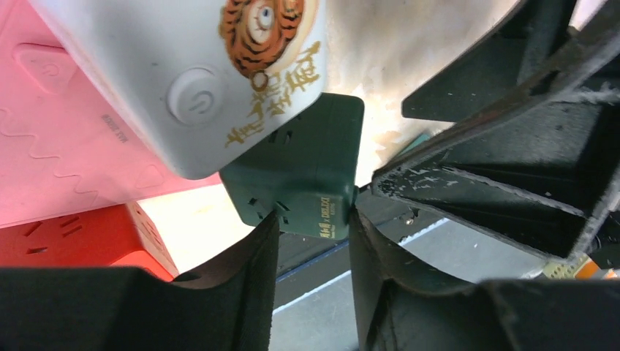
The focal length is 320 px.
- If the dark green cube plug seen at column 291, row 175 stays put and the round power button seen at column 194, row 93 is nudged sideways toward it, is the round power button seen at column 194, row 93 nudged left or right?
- Right.
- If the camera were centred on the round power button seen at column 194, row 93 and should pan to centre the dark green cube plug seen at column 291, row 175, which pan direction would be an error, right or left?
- Left.
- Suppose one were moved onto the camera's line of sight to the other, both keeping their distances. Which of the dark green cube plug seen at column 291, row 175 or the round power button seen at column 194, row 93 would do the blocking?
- The round power button.
